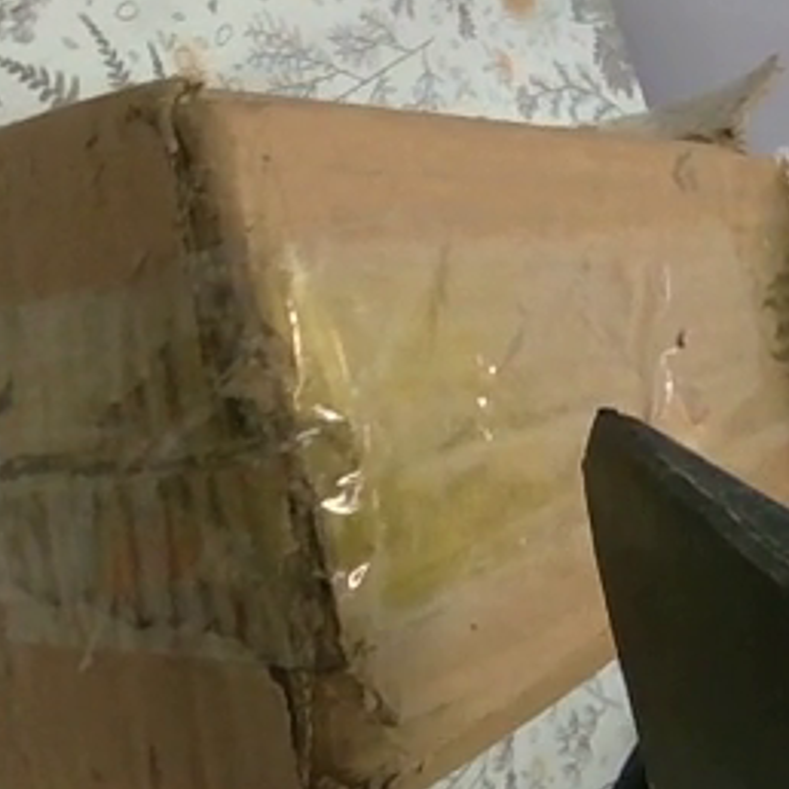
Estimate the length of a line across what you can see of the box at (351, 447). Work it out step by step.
True span: about 9.1 cm
Edges: (271, 98), (429, 780)
Span in pixels = sqrt((429 - 271)^2 + (780 - 98)^2) = 700 px
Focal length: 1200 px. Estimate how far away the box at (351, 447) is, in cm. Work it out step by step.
Depth = focal length * true span / span in pixels = 1200 * 9.1 / 700 = 15.6 cm
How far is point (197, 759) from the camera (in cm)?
15.7
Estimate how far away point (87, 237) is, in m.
0.157
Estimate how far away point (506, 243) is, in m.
0.196
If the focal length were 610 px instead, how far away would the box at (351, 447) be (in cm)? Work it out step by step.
Depth = focal length * true span / span in pixels = 610 * 9.1 / 700 = 7.9 cm
